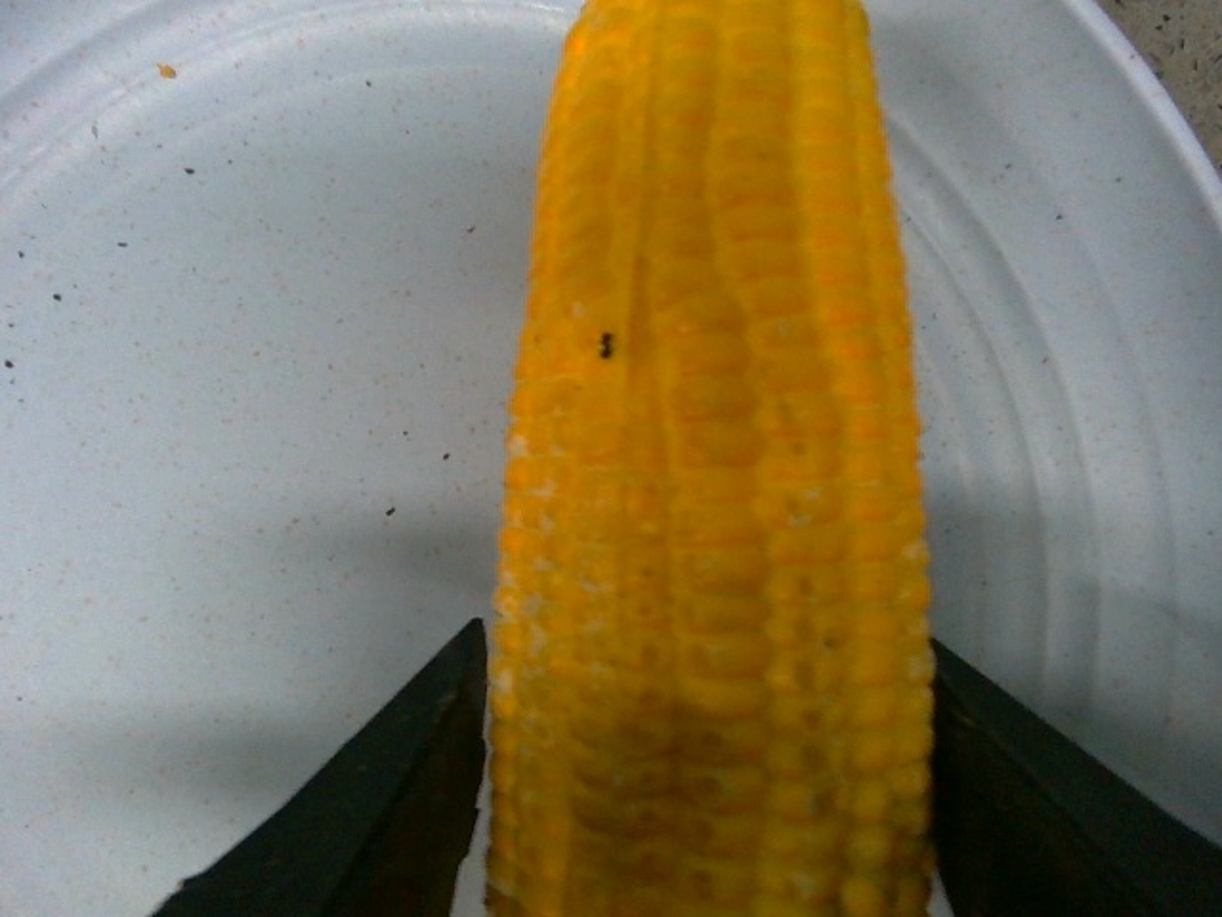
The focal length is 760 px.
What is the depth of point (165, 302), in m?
0.110
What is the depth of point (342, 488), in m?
0.111
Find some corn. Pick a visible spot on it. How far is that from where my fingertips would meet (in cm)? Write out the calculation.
Where the fingertips would meet: at (671, 638), depth ≈ 10.0 cm
Corn: at (715, 663), depth ≈ 6.8 cm
Ahead = object depth - fingertip depth = 6.8 - 10.0 = -3.2 cm
Right of the fingertips ≈ 0.1 cm
Down from the fingertips ≈ -0.5 cm
Distance = √(ahead² + right² + down²) = √((-3.2)² + 0.1² + (-0.5)²) = 3.2 cm
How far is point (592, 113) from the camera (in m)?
0.079
